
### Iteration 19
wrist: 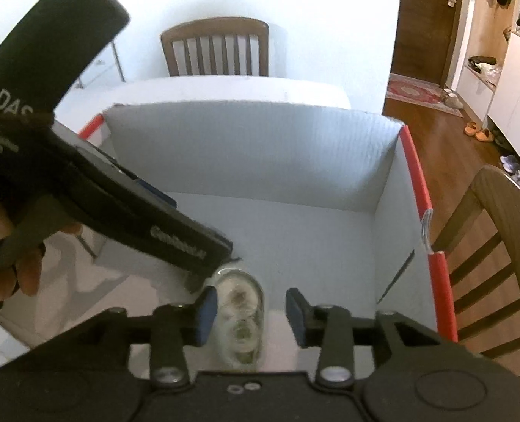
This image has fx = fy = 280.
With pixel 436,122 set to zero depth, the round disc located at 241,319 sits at -1.682 m.

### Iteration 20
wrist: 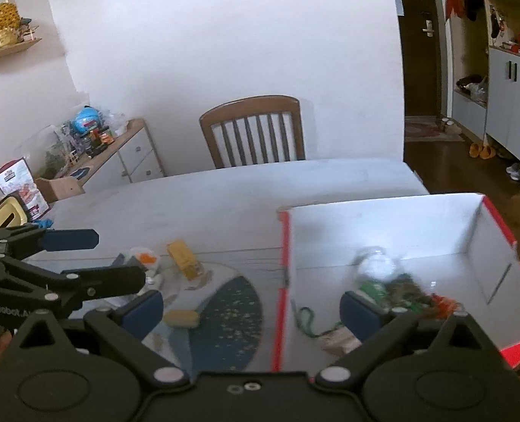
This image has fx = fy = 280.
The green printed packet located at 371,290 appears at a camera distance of 0.301 m.
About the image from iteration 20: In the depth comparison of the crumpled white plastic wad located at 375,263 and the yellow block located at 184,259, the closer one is the crumpled white plastic wad.
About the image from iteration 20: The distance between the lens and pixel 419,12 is 1.974 m.
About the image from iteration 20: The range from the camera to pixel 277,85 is 1.200 m.
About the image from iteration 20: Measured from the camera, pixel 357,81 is 1.152 m away.
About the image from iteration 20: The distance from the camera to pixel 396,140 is 1.303 m.
